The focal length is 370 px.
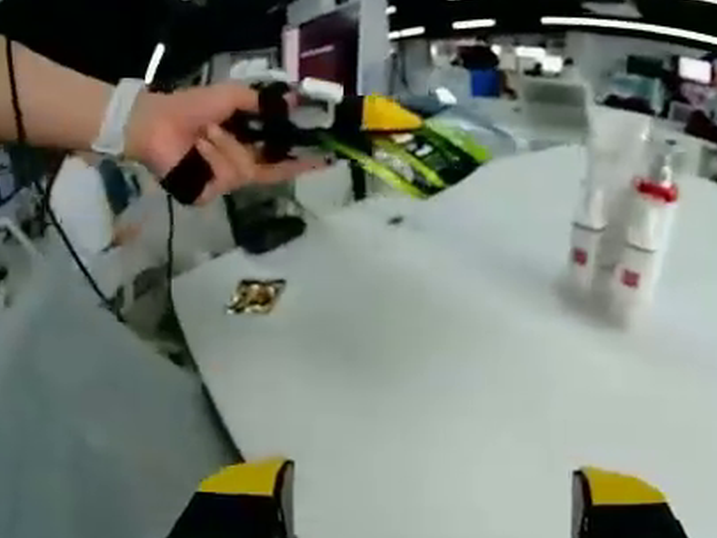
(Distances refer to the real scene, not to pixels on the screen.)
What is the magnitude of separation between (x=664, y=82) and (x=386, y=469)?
17.484ft

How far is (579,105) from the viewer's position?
1538 millimetres

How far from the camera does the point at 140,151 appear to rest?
23.2 centimetres

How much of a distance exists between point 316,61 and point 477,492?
0.822 metres

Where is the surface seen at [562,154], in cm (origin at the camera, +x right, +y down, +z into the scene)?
(52.8, -31.8, 86.3)

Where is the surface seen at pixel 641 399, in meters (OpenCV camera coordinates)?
(0.202, 0.093, 0.202)

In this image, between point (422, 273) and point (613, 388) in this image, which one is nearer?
point (613, 388)

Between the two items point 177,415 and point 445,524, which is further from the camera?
point 177,415

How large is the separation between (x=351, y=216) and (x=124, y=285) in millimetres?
1141

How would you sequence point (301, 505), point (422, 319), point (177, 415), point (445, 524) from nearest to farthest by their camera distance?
point (445, 524) < point (301, 505) < point (177, 415) < point (422, 319)

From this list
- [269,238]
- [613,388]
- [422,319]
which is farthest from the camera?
[269,238]

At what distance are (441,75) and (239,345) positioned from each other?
10.565 feet

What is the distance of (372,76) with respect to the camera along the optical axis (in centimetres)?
392.9

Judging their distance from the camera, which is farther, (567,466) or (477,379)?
(477,379)

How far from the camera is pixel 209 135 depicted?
0.821 feet

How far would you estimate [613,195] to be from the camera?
0.262m

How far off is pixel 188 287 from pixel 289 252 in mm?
144

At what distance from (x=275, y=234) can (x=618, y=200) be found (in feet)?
1.398

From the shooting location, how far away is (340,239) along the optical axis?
0.506 metres

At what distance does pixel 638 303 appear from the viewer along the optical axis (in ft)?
0.826

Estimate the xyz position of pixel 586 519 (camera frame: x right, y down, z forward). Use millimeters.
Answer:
(53, 61, 64)

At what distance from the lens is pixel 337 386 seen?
0.274 metres

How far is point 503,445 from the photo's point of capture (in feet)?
0.666
